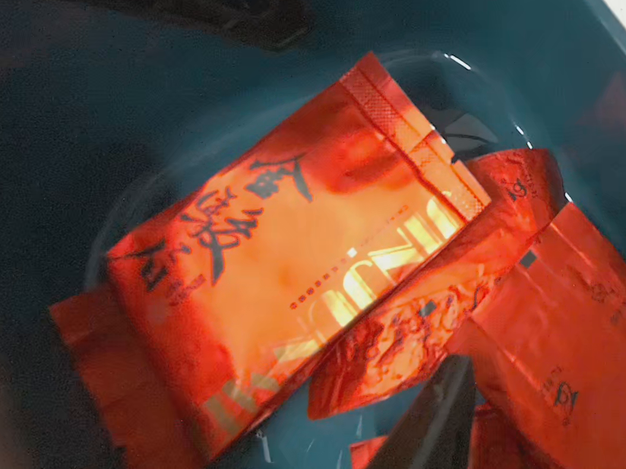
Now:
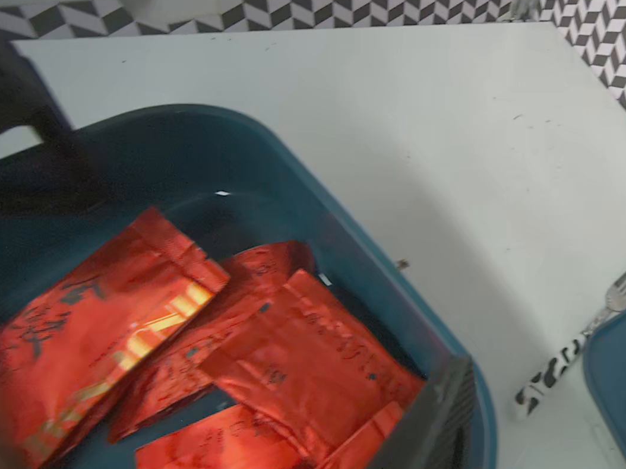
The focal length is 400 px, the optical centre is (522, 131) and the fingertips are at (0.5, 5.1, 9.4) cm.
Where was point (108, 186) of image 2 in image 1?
[306, 7]
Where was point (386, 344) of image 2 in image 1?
out of view
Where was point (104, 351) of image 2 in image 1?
[312, 286]
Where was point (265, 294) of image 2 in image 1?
[524, 232]
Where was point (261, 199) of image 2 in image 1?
[485, 72]
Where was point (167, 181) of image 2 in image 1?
[371, 19]
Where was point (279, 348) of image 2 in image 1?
[559, 338]
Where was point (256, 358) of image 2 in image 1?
[528, 351]
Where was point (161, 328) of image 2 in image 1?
[391, 265]
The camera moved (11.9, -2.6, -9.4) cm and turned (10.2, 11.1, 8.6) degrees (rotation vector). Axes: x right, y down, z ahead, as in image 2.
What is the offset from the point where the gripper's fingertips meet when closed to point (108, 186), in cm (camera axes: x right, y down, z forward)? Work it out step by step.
Same point in image 1: (306, 7)
Lens distortion: small
With the camera's turn undone = (306, 7) rotated by (-10.2, -11.1, -8.6) degrees = (190, 113)
Parallax in x = 190 - 108 = 82 px
Pixels from centre = 190 - 522 = -332 px
Depth = (focal length * move right - pixels from centre * move ahead) / parallax = (400 * 11.9 - (-332) * (-9.4)) / 82 = (4760 - 3120.8) / 82 = 1639.2 / 82 = 20.0 cm
Right of the camera: about -20.9 cm
Down from the camera: about 2.6 cm
Offset = (right, down, depth) - fingertips = (-20.9, 2.6, 20.0) - (0.5, 5.1, 9.4) = (-21.4, -2.5, 10.6) cm
Is that point where the fingertips would close? no
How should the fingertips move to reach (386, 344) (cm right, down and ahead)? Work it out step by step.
Same point in image 1: out of view, so can't triangulate
Depth by eye: about 23.0 cm
Right of the camera: about -7.9 cm
Down from the camera: about 11.5 cm
Offset = (right, down, depth) - fingertips = (-7.9, 11.5, 23.0) - (0.5, 5.1, 9.4) = (-8.4, 6.4, 13.6) cm
Is that point where the fingertips would close? no
